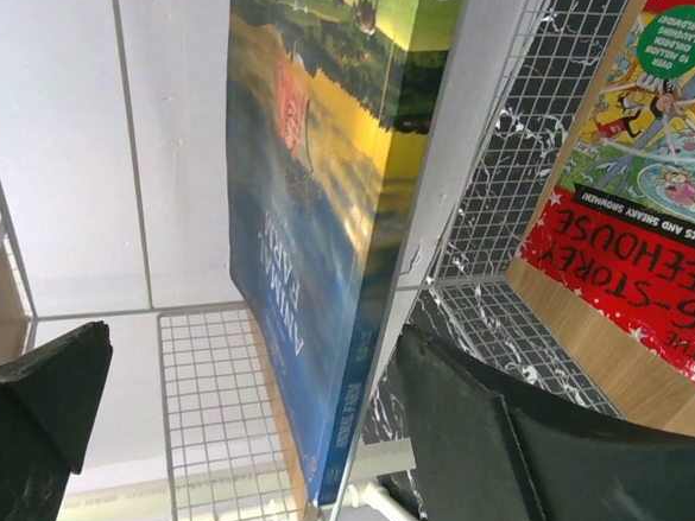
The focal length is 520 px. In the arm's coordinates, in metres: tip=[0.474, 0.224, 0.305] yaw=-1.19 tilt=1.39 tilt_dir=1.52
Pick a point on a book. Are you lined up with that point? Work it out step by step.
Book: at (651, 237)
Going straight down, the gripper lands at: (249, 336)
Error right in the image ≈ -0.074 m, ignoring height (the point only appears right of the landing spot because of the viewpoint)
Error up in the image ≈ -0.017 m, ignoring height (the point only appears above the landing spot because of the viewpoint)
Image right, in the arm's axes = (cos(yaw), sin(yaw)) = (cos(-1.19), sin(-1.19)) = (0.372, -0.928)
Image up, in the arm's axes = (-sin(yaw), cos(yaw)) = (0.928, 0.372)
Move = error right × image right + error up × image up = -0.074 × (0.372, -0.928) + (-0.017) × (0.928, 0.372) = (-0.043, 0.062) m
Goal = tip + move = (0.474, 0.224) + (-0.043, 0.062) = (0.431, 0.286) m
Length of the move = √((-0.043)² + 0.062²) = 0.075 m
Lined up (within 0.02 m)? 0.075 ≥ 0.02, so no
